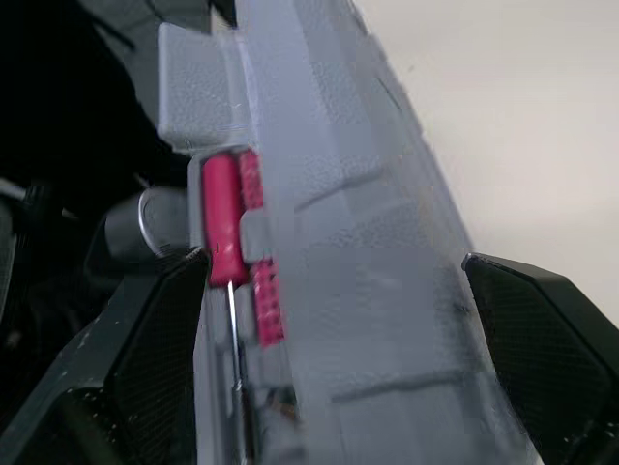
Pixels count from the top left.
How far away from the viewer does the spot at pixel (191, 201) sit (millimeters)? 218
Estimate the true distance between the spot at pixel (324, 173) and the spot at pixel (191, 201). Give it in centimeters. 13.6
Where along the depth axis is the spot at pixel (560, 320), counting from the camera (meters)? 0.065
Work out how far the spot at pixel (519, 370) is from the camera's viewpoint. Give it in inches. 3.0
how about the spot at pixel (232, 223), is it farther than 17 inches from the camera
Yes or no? no
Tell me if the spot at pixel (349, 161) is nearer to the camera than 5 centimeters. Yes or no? no
